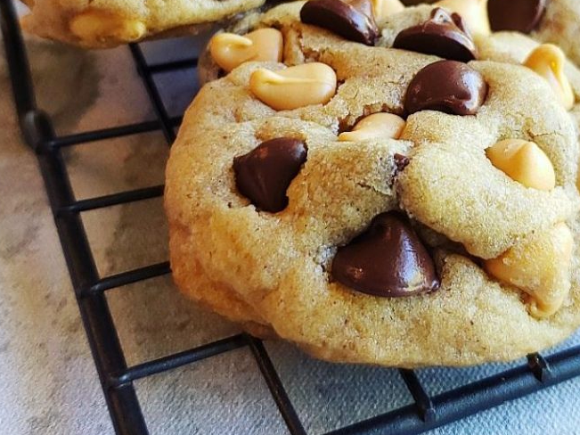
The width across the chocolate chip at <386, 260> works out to 0.5 inches.
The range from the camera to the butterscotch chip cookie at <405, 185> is 6.6 inches.
